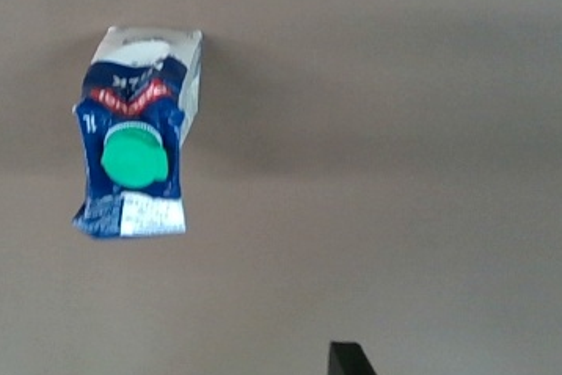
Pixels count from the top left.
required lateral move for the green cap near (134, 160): Left
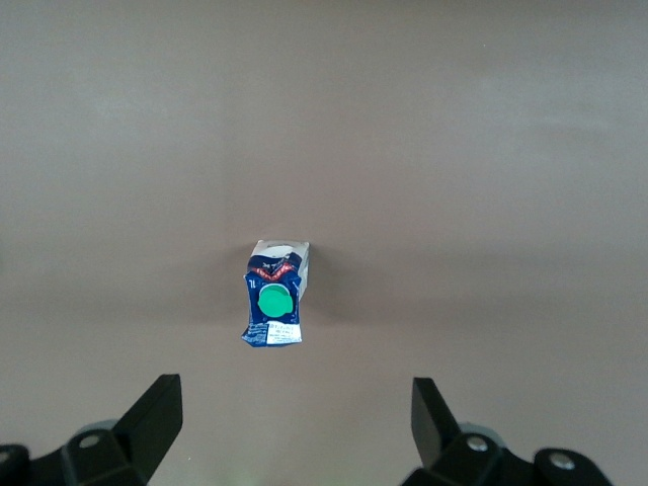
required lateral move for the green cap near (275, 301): Left
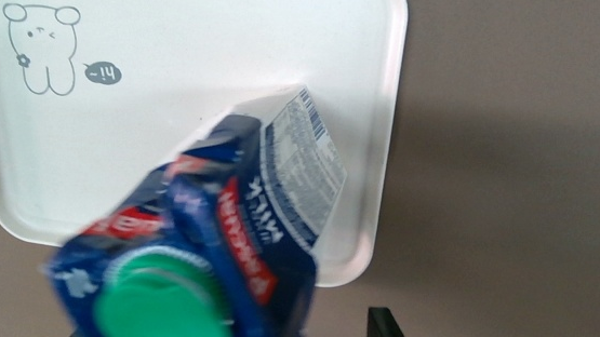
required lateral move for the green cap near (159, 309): Left
